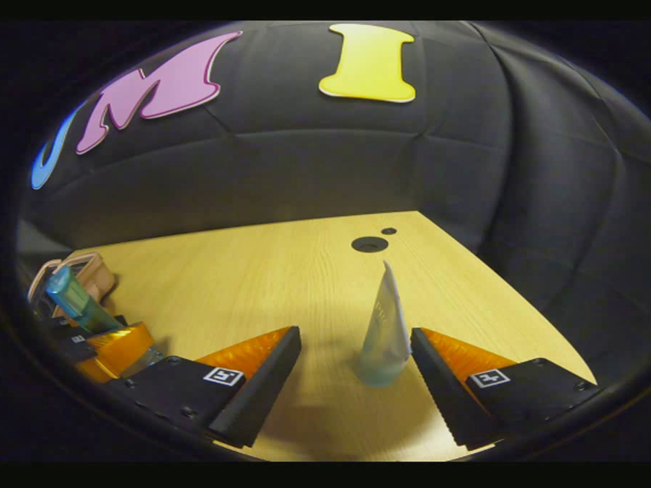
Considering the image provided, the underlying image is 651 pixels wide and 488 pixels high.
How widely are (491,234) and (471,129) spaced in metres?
0.402

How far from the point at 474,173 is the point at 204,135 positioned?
605mm

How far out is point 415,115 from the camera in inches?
12.52

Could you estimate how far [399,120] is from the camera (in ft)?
1.067

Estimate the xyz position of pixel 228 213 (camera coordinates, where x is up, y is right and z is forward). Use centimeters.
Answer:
(7.6, -20.4, 41.9)

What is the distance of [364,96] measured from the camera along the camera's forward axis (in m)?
0.292

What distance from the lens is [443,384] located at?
67 mm

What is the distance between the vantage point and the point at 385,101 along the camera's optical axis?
303mm

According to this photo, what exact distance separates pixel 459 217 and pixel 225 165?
58.7cm

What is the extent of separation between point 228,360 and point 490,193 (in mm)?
680

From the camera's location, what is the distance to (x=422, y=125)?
33.3 cm

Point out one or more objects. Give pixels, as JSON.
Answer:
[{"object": "blue bottle", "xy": [76, 299]}, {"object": "tube", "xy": [386, 335]}, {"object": "suitcase", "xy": [88, 270]}]

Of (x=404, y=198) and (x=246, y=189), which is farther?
(x=404, y=198)

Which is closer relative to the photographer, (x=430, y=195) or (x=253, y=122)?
(x=253, y=122)

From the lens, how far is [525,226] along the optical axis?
419mm

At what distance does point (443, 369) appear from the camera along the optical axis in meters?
0.075

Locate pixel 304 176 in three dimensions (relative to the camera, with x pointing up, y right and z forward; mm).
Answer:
(143, -42, 391)

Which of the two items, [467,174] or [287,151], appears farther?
[467,174]
